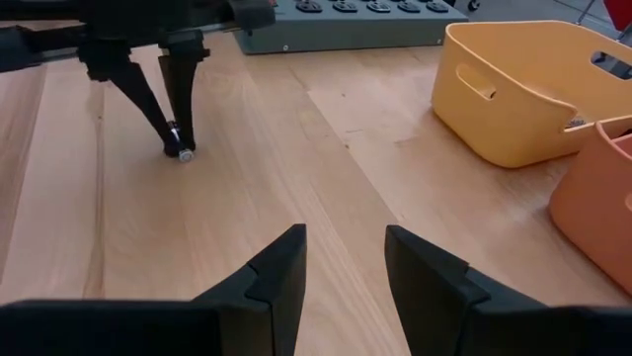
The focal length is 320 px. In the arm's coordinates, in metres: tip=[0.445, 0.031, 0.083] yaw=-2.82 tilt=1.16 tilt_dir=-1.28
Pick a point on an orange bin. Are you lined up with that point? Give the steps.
Orange bin: at (591, 198)
Where the gripper would land if lowered vertically: (326, 330)
Offset right in the image ~ 0.172 m
Offset up in the image ~ 0.076 m
Image right, in the arm's axes = (cos(yaw), sin(yaw)) = (cos(-2.82), sin(-2.82)) = (-0.949, -0.316)
Image up, in the arm's axes = (-sin(yaw), cos(yaw)) = (0.316, -0.949)
Move = offset right * image right + offset up * image up = 0.172 * (-0.949, -0.316) + 0.076 * (0.316, -0.949) = (-0.139, -0.126) m
New position = tip + move = (0.445, 0.031) + (-0.139, -0.126) = (0.306, -0.095) m
Length of the move = sqrt((-0.139)**2 + (-0.126)**2) = 0.188 m
Lined up (within 0.02 m)? 0.188 >= 0.02, so no
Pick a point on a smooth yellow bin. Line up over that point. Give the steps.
Smooth yellow bin: at (551, 82)
Where the gripper would land if lowered vertically: (326, 330)
Offset right in the image ~ 0.273 m
Offset up in the image ~ 0.287 m
Image right, in the arm's axes = (cos(yaw), sin(yaw)) = (cos(-2.82), sin(-2.82)) = (-0.949, -0.316)
Image up, in the arm's axes = (-sin(yaw), cos(yaw)) = (0.316, -0.949)
Move = offset right * image right + offset up * image up = 0.273 * (-0.949, -0.316) + 0.287 * (0.316, -0.949) = (-0.168, -0.359) m
New position = tip + move = (0.445, 0.031) + (-0.168, -0.359) = (0.277, -0.328) m
Length of the move = sqrt((-0.168)**2 + (-0.359)**2) = 0.396 m
Lined up to begin with (within 0.02 m)? 0.396 >= 0.02, so no
